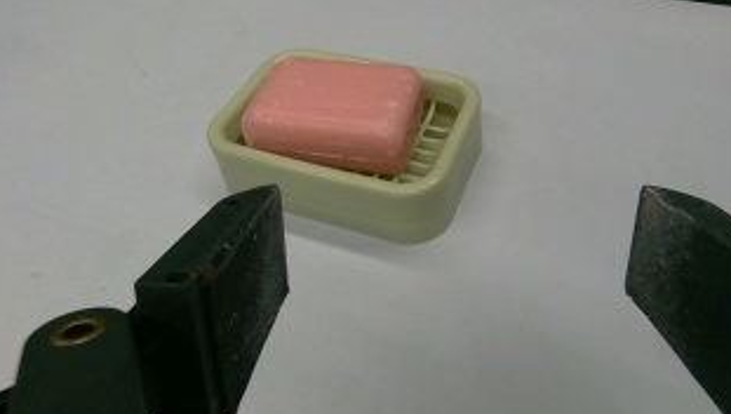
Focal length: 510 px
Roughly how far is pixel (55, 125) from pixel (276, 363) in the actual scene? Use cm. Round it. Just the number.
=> 22
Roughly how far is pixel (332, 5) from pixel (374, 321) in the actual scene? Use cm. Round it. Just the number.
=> 25
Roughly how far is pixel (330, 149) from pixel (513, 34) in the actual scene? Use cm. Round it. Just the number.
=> 17
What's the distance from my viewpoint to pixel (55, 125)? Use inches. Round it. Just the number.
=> 13
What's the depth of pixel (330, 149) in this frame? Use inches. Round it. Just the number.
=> 9
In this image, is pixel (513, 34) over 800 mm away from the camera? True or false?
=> False.
